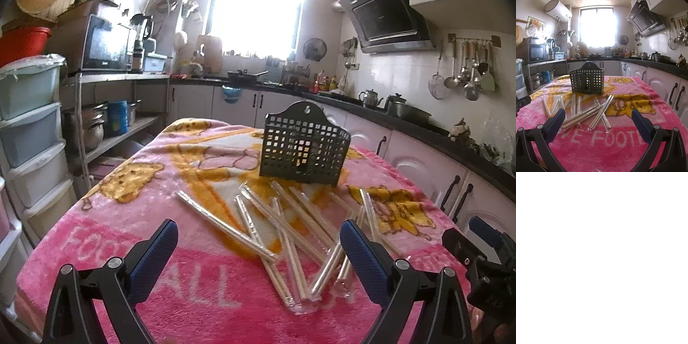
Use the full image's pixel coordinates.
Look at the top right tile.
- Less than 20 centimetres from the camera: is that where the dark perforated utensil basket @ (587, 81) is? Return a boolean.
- false
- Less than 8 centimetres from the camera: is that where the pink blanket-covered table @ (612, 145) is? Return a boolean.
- false
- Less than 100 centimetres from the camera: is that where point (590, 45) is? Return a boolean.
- false
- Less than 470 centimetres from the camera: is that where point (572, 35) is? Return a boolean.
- true
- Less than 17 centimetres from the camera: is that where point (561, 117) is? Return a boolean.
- true
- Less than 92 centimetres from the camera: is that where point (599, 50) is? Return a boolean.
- false
